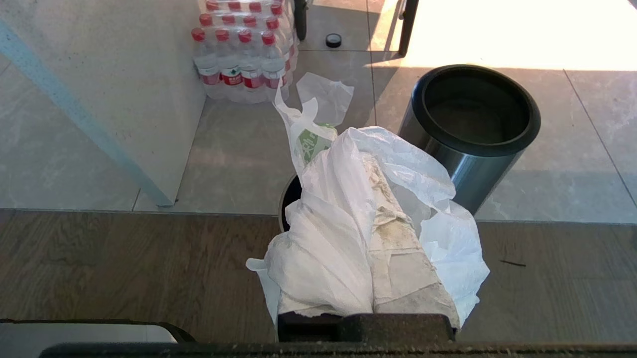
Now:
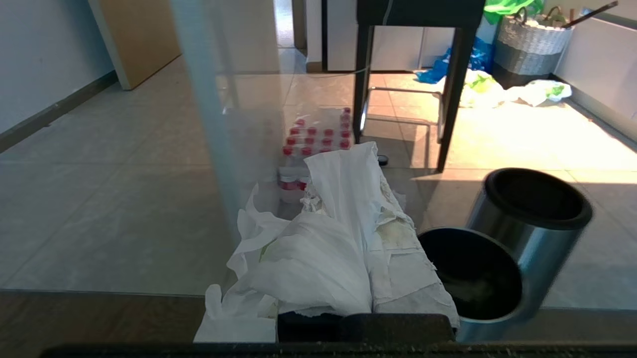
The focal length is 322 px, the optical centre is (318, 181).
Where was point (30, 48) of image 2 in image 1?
out of view
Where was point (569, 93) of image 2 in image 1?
out of view
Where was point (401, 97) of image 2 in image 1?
out of view
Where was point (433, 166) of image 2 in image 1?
[394, 48]
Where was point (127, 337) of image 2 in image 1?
[31, 256]
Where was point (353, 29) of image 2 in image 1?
out of view
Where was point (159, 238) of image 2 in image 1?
[68, 145]
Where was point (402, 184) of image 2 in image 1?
[354, 73]
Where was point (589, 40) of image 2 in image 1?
out of view
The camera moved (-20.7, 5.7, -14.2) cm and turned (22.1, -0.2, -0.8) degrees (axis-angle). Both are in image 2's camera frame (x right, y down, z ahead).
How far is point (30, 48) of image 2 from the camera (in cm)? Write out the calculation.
In image 1: out of view, so can't triangulate
Estimated depth ≈ 162.6 cm
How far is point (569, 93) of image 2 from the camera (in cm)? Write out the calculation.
In image 1: out of view, so can't triangulate
Estimated depth ≈ 181.4 cm
